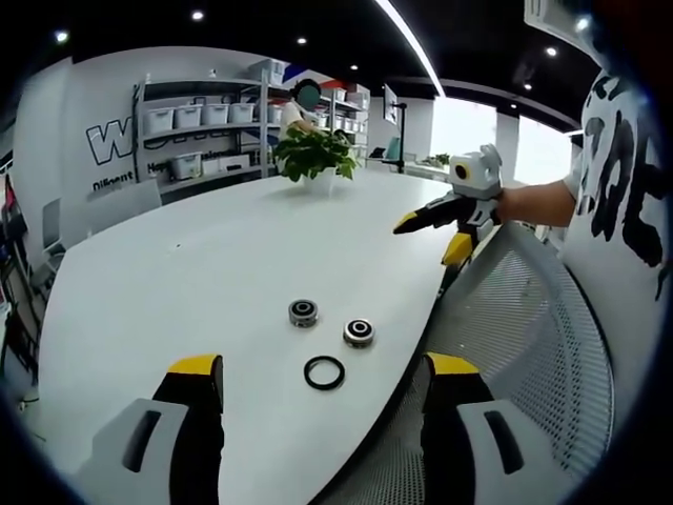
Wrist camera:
### Can you tell me whether the surface at (258,140) or the surface at (171,153) is closer to the camera?
the surface at (171,153)

### Can you tell me whether the surface at (383,266) or the surface at (215,139) is closer to the camera?
the surface at (383,266)

### Can you tell me whether the surface at (481,235) or the surface at (285,89) is closer to the camera?
the surface at (481,235)

### What's the distance from my viewpoint to the surface at (218,180)?
8 ft

### Estimate the real-world distance between the surface at (481,235) and the surface at (218,180).
9 ft

